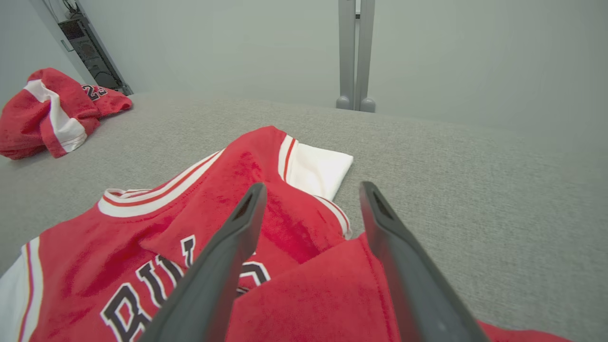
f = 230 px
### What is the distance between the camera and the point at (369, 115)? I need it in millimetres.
It's about 352mm away.

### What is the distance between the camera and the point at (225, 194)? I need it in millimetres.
It's about 184mm away.

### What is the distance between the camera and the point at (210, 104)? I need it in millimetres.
It's about 412mm away.

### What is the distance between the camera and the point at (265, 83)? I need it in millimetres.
It's about 724mm away.

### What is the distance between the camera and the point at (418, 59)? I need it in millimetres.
It's about 521mm away.

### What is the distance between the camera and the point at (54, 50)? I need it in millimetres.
It's about 656mm away.

